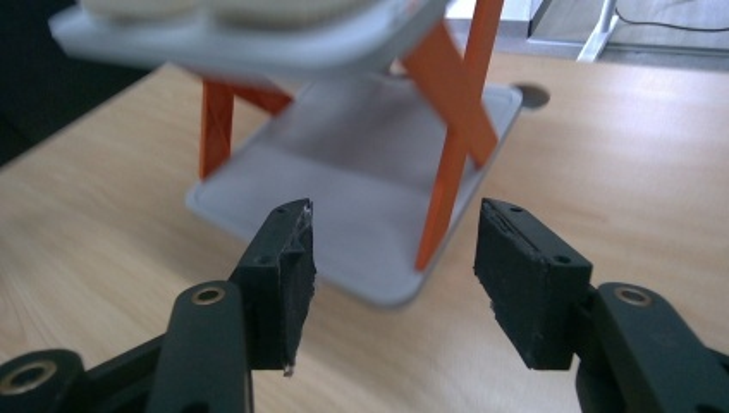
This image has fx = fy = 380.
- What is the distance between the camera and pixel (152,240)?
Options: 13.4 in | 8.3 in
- 13.4 in
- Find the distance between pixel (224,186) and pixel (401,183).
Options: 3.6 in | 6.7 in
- 6.7 in
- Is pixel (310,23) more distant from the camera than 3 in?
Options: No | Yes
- Yes
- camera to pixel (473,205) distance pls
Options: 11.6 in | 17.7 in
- 11.6 in
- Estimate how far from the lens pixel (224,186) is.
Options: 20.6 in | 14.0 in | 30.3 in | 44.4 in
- 14.0 in
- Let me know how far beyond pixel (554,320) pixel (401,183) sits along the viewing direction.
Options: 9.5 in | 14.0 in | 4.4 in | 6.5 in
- 9.5 in
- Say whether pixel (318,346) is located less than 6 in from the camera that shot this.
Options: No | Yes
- No
